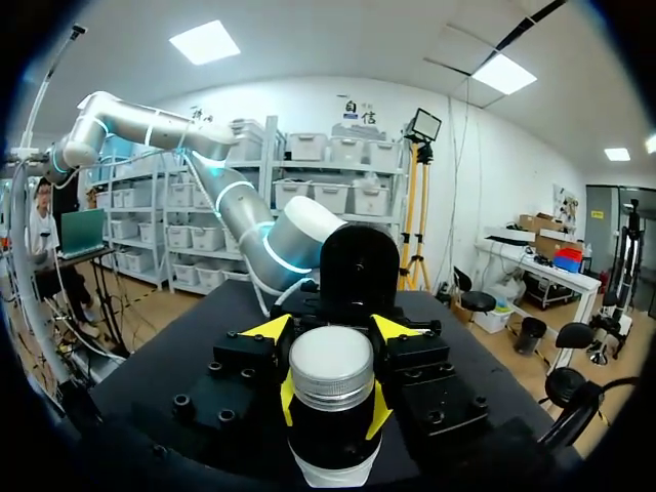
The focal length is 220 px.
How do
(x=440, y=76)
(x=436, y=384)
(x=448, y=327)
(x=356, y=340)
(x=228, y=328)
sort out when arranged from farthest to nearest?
(x=440, y=76), (x=448, y=327), (x=228, y=328), (x=356, y=340), (x=436, y=384)

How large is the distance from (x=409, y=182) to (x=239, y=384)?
5.838 ft

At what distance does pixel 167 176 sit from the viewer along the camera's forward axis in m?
1.681

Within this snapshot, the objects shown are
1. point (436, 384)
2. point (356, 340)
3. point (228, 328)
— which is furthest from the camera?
point (228, 328)

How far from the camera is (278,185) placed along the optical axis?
1.647 meters

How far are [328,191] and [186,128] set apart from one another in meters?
1.329

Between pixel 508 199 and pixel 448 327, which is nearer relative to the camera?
pixel 448 327

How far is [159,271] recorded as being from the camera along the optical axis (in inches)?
69.80

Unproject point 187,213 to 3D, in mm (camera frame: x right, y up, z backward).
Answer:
(-1700, 333, -2089)

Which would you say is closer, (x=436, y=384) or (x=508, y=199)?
(x=436, y=384)

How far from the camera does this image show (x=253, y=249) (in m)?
0.368

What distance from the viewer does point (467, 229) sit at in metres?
2.347

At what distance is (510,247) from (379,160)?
1.562 metres

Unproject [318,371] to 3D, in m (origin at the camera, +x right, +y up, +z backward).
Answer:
(-0.006, -0.055, -0.080)

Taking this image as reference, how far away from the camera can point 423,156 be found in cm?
171.5

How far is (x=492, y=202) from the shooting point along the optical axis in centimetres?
228.5

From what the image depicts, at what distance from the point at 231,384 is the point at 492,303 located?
180.0cm

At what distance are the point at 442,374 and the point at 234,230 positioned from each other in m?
0.417

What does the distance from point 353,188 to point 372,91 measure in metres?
1.360

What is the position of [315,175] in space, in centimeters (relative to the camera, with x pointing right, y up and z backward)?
(-18.0, 67.0, -210.4)

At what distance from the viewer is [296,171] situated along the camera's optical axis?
210.2 cm

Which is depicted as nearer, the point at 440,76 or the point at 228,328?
the point at 228,328

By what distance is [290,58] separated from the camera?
1.634m
